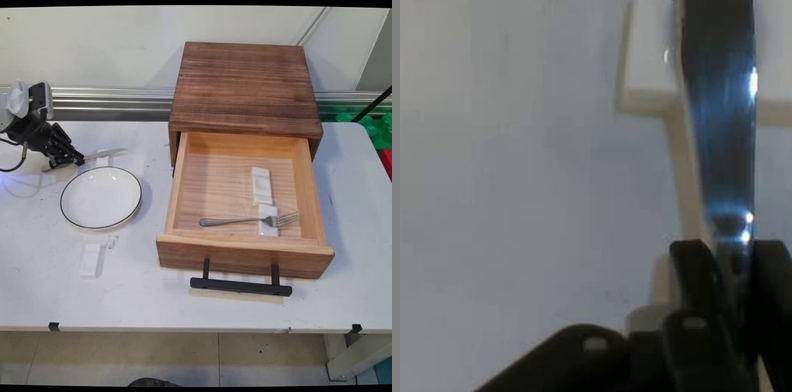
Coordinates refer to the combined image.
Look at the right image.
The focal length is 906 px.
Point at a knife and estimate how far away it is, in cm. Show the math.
Pixel: (717, 33)
Edge pixels: (682, 32), (755, 29)
Size in the image = sqrt((755 - 682)^2 + (32 - 29)^2) = 73 px
Physical size: about 1.4 cm
Distance = focal length * physical size / size in the image = 906 * 1.4 / 73 = 17.4 cm
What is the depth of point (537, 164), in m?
0.232
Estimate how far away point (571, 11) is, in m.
0.241
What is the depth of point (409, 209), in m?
0.235
